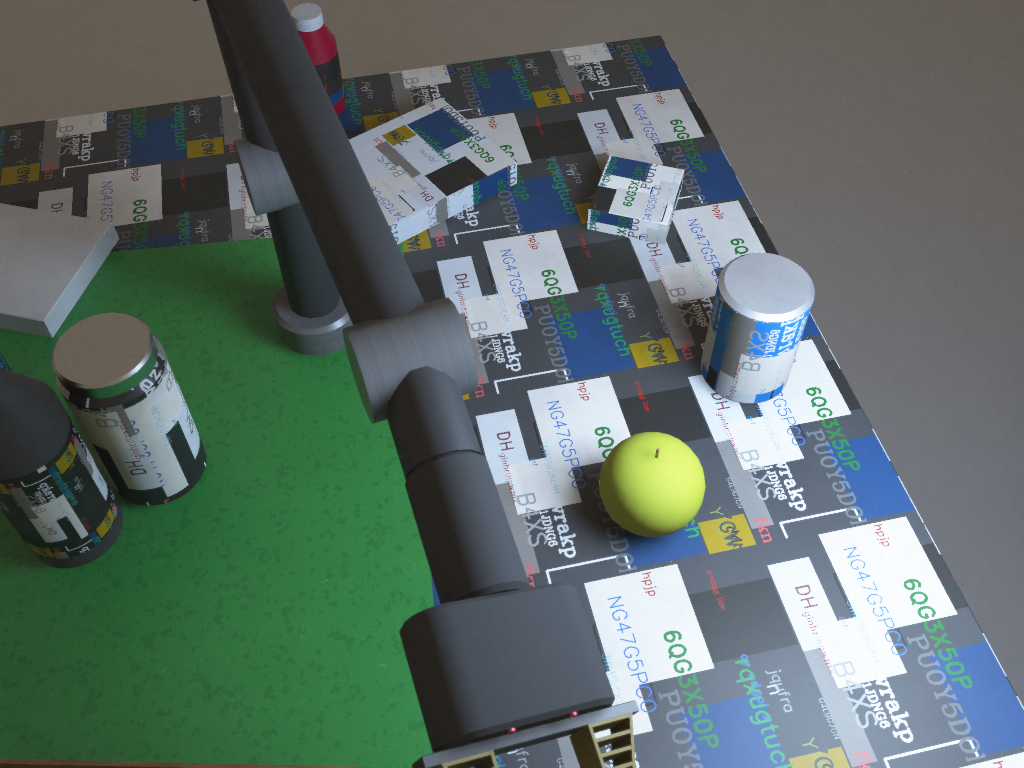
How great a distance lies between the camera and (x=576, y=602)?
532 millimetres

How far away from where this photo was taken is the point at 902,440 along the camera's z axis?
1.823 meters

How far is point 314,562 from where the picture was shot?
0.785 meters

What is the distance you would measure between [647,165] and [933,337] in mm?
1158

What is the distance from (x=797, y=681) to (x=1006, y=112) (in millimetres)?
2068

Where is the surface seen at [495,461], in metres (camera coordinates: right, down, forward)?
(-0.013, 0.062, 0.843)

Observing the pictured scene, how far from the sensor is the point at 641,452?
76.1 centimetres

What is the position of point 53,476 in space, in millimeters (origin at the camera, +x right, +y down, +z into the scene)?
(-308, 62, 706)

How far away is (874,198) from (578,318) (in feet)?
4.887

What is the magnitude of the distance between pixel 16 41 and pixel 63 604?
225.7 centimetres

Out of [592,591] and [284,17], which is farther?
[592,591]

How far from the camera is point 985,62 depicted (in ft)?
8.207

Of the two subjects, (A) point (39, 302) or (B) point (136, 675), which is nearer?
(B) point (136, 675)

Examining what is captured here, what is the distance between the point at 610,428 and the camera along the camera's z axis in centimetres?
86.2

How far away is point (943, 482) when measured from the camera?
1.769 meters

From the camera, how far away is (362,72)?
2.492m

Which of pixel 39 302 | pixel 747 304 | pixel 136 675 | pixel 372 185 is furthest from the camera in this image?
pixel 372 185
